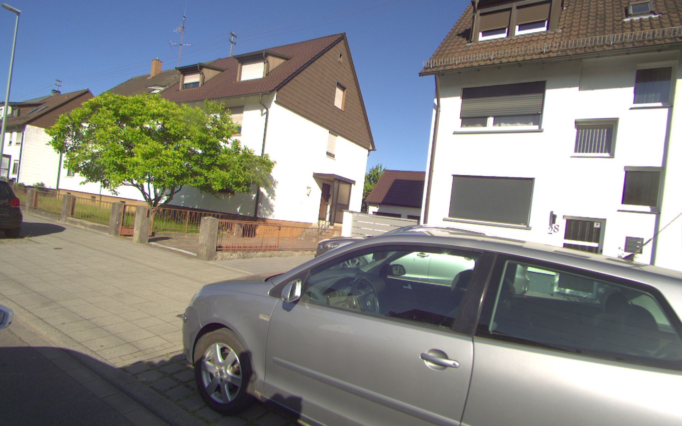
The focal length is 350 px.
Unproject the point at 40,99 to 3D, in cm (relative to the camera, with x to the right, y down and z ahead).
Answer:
(-3564, -1397, 4134)

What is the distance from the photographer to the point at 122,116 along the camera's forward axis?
12907 mm

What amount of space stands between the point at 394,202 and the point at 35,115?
3406 cm

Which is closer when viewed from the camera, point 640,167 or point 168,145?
point 640,167

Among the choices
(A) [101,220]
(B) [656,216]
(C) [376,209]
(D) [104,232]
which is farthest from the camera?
(C) [376,209]

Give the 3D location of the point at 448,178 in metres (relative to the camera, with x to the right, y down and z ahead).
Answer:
(3.39, -1.35, 11.28)

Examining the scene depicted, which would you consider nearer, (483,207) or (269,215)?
(483,207)

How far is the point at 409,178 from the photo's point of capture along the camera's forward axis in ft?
91.2

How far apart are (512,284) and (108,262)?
7.79m

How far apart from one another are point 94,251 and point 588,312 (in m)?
9.53

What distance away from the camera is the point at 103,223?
12.2 meters

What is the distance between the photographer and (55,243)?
28.9 feet

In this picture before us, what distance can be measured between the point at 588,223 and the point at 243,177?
10577mm

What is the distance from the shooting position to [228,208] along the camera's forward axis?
16.8 m

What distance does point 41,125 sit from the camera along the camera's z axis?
3298cm

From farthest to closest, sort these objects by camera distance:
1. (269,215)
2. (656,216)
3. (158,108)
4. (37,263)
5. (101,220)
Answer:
(269,215) > (101,220) > (158,108) > (656,216) > (37,263)

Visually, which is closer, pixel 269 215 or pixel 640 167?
pixel 640 167

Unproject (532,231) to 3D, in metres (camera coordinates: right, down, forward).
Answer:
(5.42, 0.24, 9.96)

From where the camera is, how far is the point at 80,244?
890cm

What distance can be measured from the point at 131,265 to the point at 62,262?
1.19 metres

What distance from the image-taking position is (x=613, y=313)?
207 centimetres

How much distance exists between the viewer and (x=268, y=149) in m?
15.6

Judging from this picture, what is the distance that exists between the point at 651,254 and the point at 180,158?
14.2 meters
